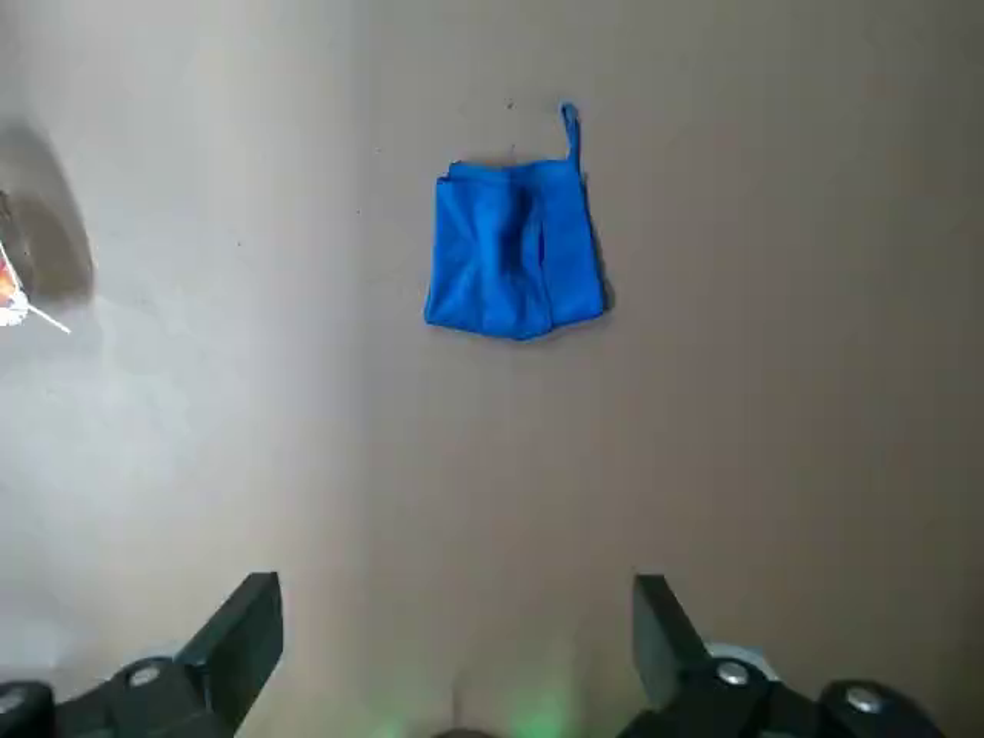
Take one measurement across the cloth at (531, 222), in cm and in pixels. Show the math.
Real size: about 13.7 cm
Endpoints: (435, 236), (587, 215)
Apparent size = sqrt((587 - 435)^2 + (236 - 215)^2) = 153 px
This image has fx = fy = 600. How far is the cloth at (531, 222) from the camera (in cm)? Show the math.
Depth = focal length * real size / apparent size = 600 * 13.7 / 153 = 53.7 cm
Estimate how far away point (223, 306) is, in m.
0.557
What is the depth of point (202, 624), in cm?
64.0
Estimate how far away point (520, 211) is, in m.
0.520
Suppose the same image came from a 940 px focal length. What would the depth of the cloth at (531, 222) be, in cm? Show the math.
Depth = focal length * real size / apparent size = 940 * 13.7 / 153 = 84.2 cm
